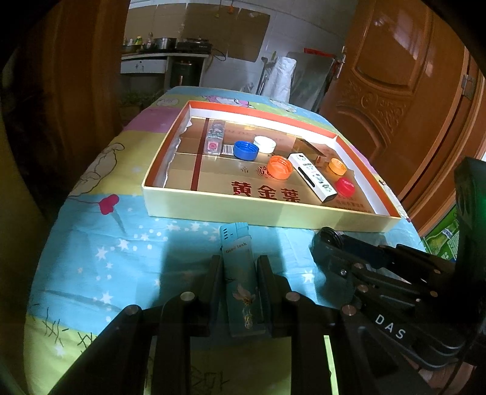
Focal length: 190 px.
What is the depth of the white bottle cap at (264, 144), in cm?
25.0
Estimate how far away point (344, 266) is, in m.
0.116
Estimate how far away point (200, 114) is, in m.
0.284
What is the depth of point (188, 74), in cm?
128.8
